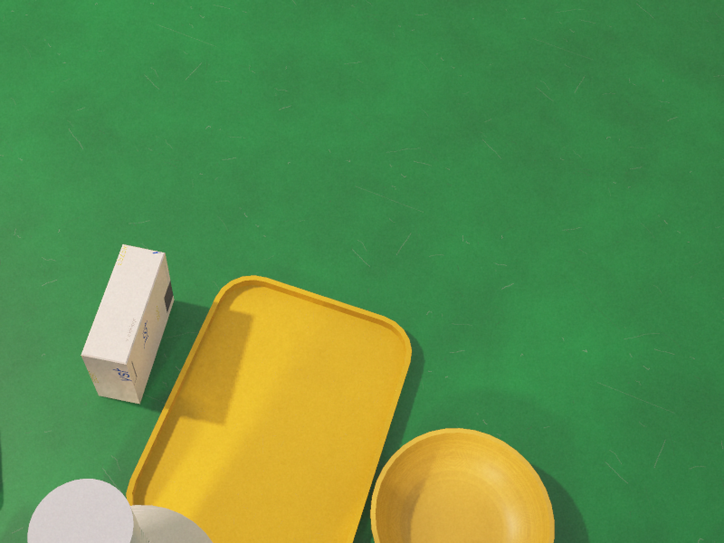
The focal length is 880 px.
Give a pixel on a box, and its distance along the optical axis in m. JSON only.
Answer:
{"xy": [129, 324], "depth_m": 0.547}

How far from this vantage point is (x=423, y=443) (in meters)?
0.569

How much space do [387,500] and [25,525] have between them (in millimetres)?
226

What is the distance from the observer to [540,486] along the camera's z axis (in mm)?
558

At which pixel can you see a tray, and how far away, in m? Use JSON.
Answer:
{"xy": [276, 417], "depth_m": 0.592}

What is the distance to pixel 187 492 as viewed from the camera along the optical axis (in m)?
0.562

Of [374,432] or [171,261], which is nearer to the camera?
[374,432]

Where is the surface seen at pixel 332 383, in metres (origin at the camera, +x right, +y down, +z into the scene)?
(-0.020, 0.077, 0.608)

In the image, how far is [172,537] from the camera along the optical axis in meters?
0.339

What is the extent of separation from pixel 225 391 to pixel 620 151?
1.271 feet

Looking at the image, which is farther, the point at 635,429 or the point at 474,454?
the point at 635,429

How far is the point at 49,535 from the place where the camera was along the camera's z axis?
25.6 cm

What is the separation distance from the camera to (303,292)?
0.633m

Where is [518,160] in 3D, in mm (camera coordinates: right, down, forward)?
(129, -92, 725)

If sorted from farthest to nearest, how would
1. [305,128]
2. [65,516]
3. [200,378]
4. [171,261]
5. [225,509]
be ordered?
1. [305,128]
2. [171,261]
3. [200,378]
4. [225,509]
5. [65,516]

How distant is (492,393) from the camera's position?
0.619m

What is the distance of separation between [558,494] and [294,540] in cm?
17.8

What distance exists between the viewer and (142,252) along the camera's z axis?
57.3 centimetres

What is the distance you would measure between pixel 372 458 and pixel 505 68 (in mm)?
378
